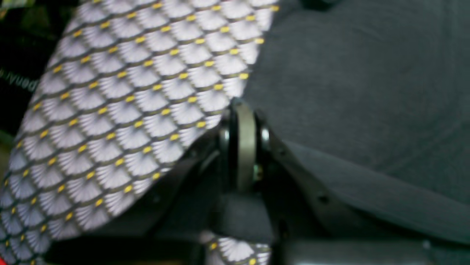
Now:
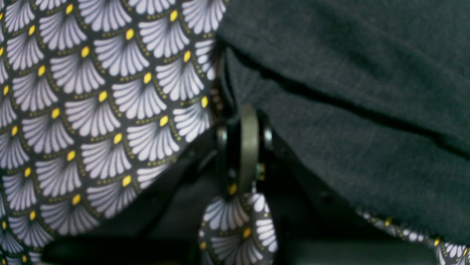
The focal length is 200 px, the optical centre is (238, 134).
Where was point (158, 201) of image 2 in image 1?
on the gripper
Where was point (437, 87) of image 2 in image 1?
[348, 176]
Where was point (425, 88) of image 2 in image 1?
[340, 177]
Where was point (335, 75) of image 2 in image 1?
hidden
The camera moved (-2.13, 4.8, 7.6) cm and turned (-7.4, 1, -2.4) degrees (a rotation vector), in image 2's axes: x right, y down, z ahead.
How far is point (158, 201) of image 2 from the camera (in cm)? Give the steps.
Match in image 1: it moves with the camera, so can't triangulate
Estimated depth ≈ 6.1 cm
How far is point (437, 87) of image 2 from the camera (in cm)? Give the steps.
Match in image 1: (348, 176)
Lens distortion: small
With the camera's turn undone = (348, 176) rotated by (7.4, -1, 2.4) degrees = (340, 154)
Disparity in x = 340 - 437 = -97 px
Pixels from centre = 340 - 238 = 102 px
Depth = (focal length * move right - pixels from centre * move ahead) / disparity = (200 * (-2.13) - 102 * 7.6) / (-97) = (-426 - 775.2) / (-97) = -1201.2 / (-97) = 12.4 cm
